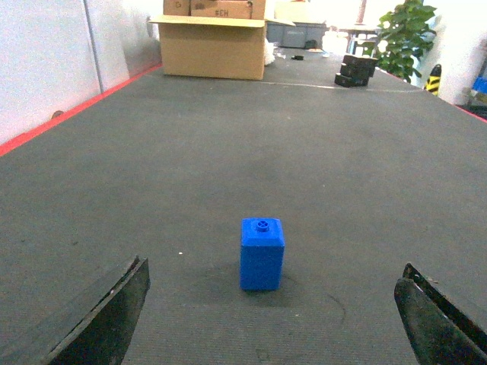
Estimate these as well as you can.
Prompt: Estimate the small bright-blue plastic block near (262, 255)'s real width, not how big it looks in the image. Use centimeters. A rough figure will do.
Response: 5cm, roughly.

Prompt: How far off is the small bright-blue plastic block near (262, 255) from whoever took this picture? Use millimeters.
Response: Depth: 321mm.

